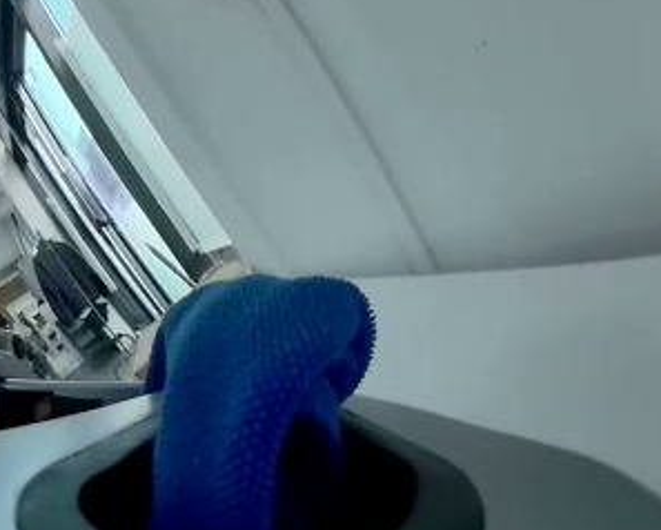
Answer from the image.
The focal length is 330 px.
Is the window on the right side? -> No, it's on the left.
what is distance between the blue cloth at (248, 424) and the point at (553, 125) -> ~35.6 cm
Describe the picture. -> A gripper holds a textured blue cloth near a plain pale surface, with a tilted view of a room and window on the left.
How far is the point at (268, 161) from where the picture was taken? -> ~49.6 cm
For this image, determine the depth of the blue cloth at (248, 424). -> ~5.6 cm
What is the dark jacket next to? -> The dark jacket is hanging next to the window.
